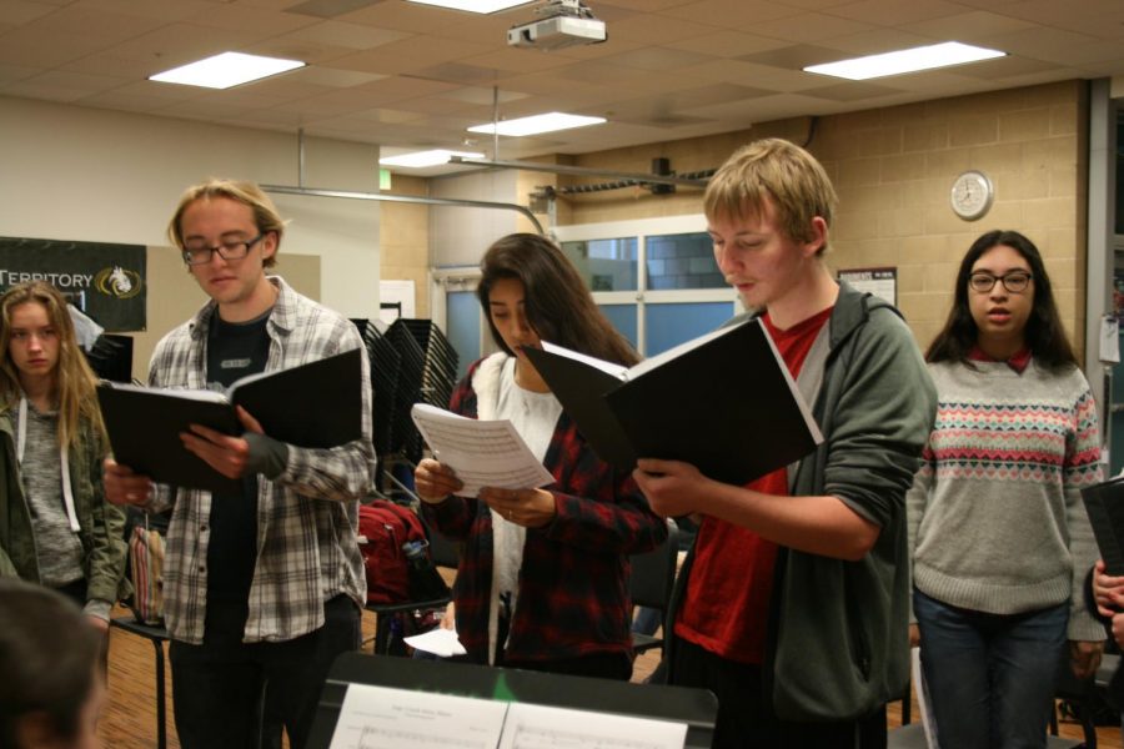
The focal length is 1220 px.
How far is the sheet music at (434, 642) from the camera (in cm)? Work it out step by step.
Endpoints: (405, 642), (461, 642)
True size ~ 14.8 cm
Size in pixels = 461 - 405 = 56 px
Depth = focal length * true size / size in pixels = 1220 * 14.8 / 56 = 322.4 cm
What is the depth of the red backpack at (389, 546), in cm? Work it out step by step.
Endpoints: (386, 499), (402, 604)
True size ~ 34.5 cm
Size in pixels = sqrt((402 - 386)**2 + (604 - 499)**2) = 106 px
Depth = focal length * true size / size in pixels = 1220 * 34.5 / 106 = 397.1 cm
